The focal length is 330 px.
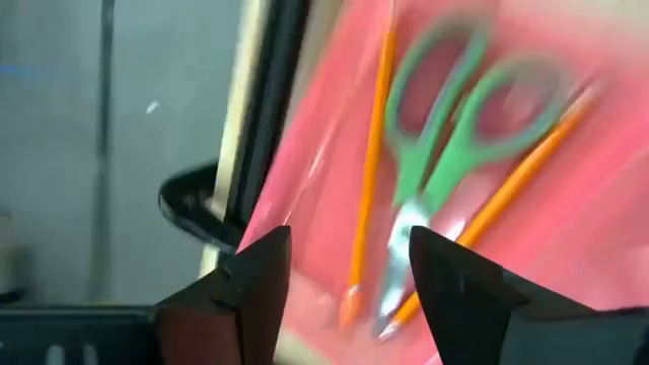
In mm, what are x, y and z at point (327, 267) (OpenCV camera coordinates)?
(0, 53, 214)

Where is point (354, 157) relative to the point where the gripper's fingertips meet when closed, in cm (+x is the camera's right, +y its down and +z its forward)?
(0.6, -3.5, 7.8)

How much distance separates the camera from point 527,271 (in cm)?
17.2

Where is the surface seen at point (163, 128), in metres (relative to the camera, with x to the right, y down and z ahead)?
(-0.680, -0.238, 1.366)

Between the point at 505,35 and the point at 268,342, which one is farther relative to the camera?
the point at 505,35

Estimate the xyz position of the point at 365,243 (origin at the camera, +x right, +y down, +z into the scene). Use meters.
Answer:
(0.024, 0.036, 0.200)

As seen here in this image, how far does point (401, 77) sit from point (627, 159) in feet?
0.351

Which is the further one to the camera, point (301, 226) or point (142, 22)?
point (142, 22)

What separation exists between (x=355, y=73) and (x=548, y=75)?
89mm

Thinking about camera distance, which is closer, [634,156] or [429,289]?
[429,289]

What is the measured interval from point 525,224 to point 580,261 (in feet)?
0.104

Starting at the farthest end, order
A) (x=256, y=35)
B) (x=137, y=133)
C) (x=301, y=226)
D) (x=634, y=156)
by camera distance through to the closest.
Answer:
(x=137, y=133)
(x=301, y=226)
(x=256, y=35)
(x=634, y=156)

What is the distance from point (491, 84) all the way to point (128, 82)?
5.170ft

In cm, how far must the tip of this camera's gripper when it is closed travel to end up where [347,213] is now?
8.9

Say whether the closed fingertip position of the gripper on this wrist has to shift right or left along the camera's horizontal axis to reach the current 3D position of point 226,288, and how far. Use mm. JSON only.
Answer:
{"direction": "left", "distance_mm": 30}

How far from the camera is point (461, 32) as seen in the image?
0.501 ft

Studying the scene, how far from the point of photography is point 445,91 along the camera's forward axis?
161 millimetres

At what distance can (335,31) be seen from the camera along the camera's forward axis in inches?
6.85

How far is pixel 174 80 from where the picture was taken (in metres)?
1.288

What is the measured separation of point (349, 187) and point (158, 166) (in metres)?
1.444

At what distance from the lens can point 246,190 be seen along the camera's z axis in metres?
0.210

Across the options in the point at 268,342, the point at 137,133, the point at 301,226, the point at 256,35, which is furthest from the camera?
the point at 137,133

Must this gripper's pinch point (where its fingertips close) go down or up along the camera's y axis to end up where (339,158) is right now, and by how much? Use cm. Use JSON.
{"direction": "up", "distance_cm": 3.4}

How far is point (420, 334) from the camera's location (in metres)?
0.200

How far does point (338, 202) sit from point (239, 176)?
0.215ft

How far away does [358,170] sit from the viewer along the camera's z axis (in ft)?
0.622

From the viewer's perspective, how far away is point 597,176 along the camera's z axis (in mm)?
149
